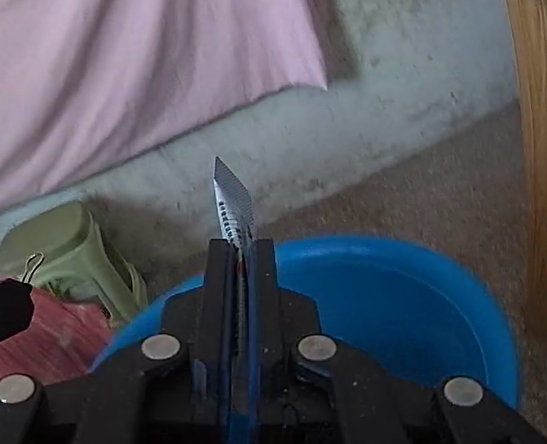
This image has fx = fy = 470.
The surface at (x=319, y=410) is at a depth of 0.076 m.
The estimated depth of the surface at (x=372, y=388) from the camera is 0.075 m.
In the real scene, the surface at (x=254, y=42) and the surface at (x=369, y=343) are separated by 0.845 m, point to point.
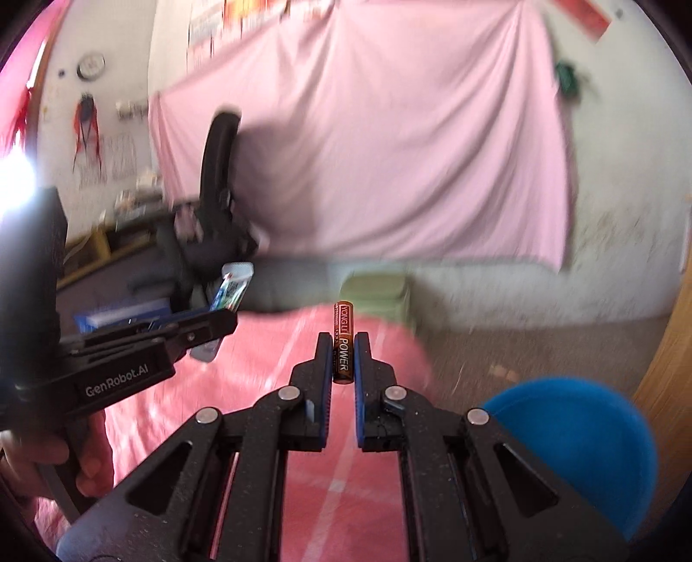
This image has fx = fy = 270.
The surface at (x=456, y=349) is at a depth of 0.983 m.
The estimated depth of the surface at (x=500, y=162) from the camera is 0.741 m.
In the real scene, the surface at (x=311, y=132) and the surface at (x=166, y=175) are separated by 0.814 m, point to point.
